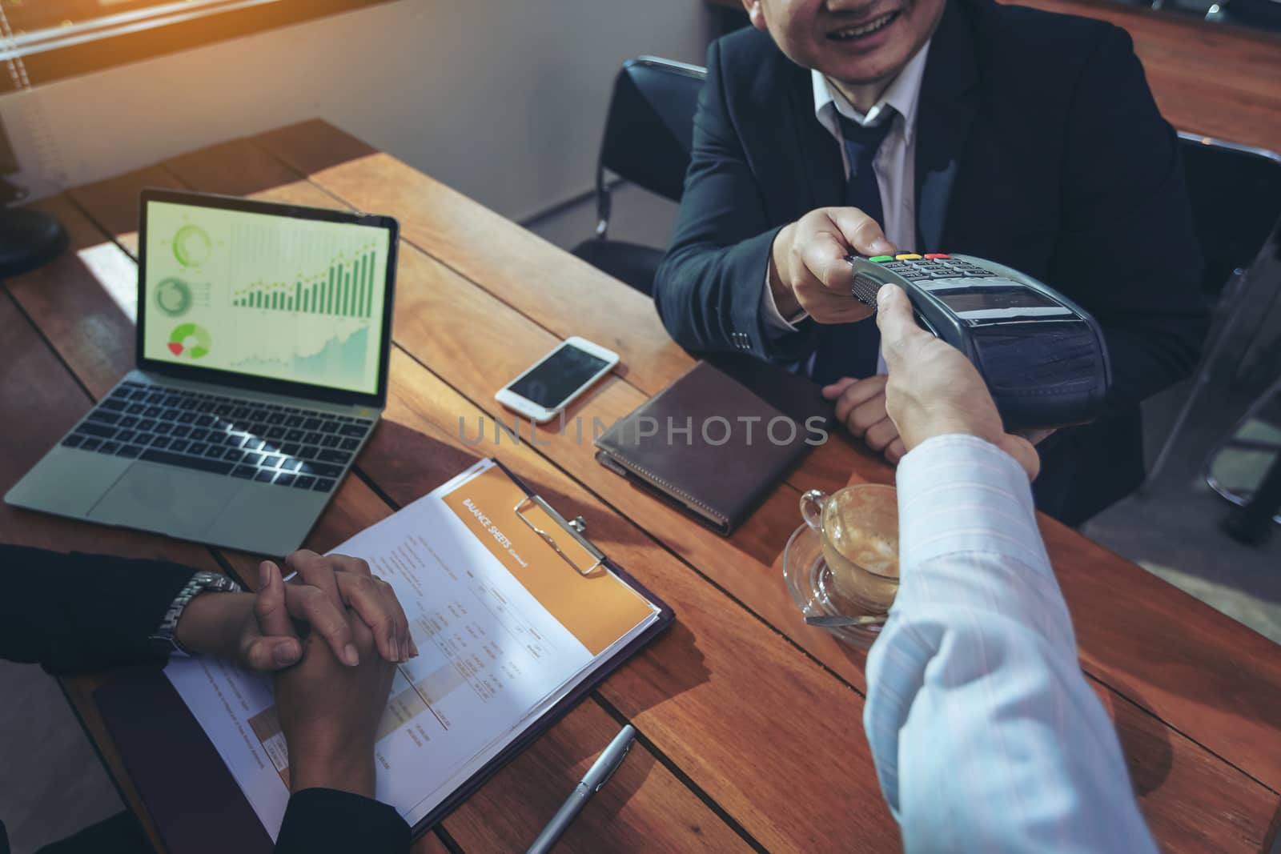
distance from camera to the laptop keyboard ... 79.9 centimetres
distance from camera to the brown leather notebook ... 78.9 centimetres
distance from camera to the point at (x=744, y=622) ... 67.1 centimetres
